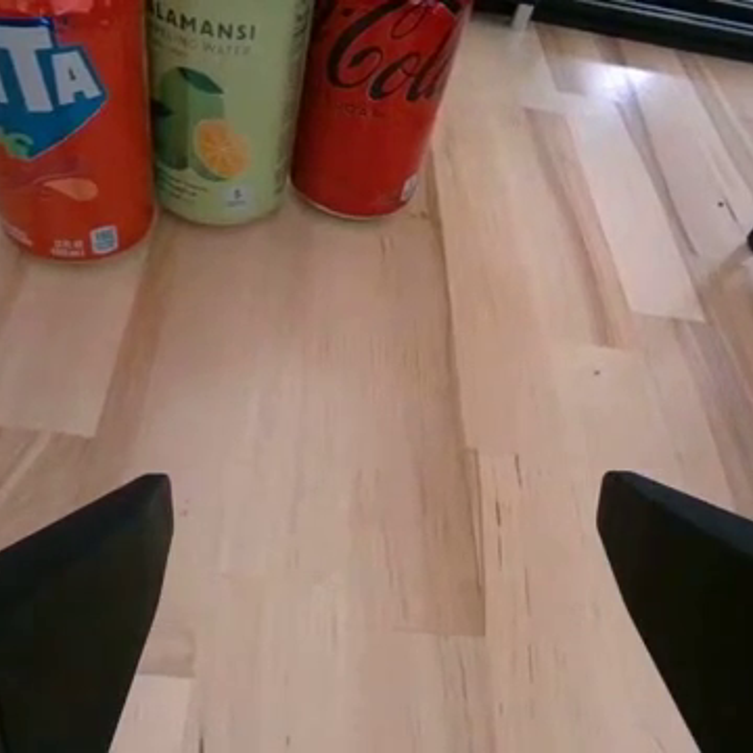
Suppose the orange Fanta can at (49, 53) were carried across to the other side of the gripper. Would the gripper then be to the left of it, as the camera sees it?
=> yes
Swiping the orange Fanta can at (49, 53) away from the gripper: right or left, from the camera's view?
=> left
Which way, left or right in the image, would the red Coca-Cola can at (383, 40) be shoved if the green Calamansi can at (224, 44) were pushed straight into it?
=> right
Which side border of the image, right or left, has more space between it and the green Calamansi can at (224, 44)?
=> right
